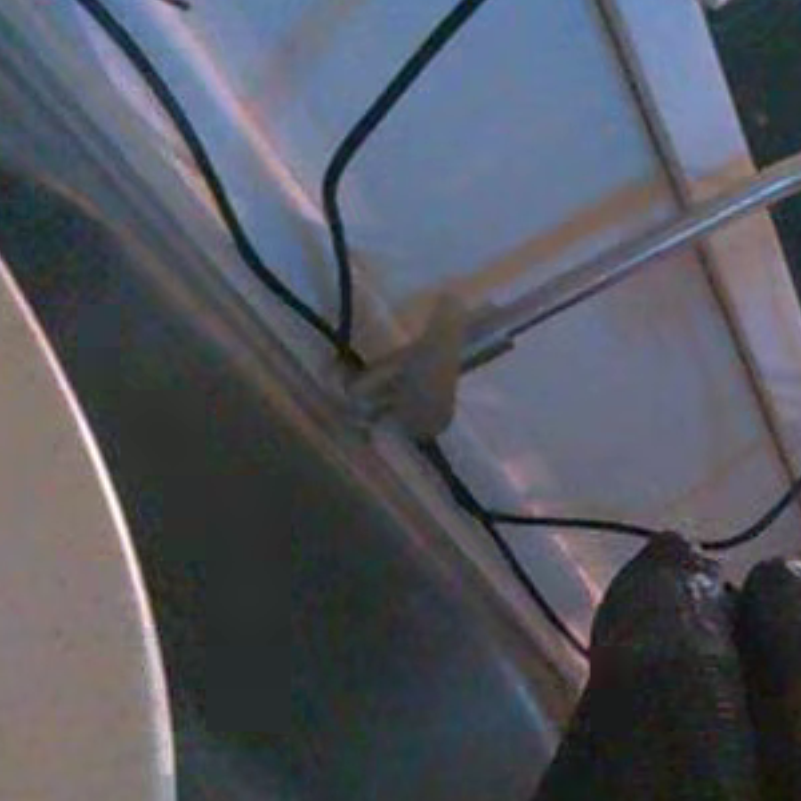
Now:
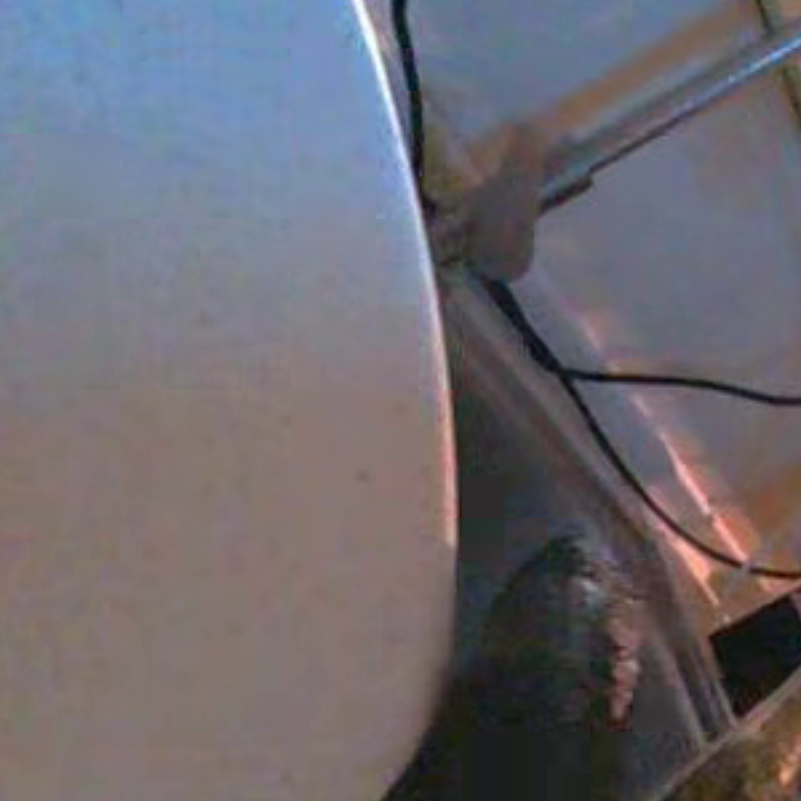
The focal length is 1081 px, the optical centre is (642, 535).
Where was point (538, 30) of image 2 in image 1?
[464, 203]
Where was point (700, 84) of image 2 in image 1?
[615, 257]
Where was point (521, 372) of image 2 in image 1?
[445, 520]
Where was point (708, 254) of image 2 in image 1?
[627, 403]
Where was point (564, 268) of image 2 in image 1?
[487, 418]
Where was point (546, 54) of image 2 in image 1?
[471, 224]
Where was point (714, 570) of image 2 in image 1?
hidden
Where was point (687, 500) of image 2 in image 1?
hidden
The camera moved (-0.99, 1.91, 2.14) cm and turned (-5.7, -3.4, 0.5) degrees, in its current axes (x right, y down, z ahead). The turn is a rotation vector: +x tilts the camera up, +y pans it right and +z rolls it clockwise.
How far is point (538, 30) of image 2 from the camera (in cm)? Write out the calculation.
Match in image 1: (464, 203)
Lens distortion: too large to triangulate
Estimated depth ≈ 49.8 cm
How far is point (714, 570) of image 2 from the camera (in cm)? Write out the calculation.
Match in image 1: hidden, so can't triangulate
Estimated depth ≈ 73.9 cm
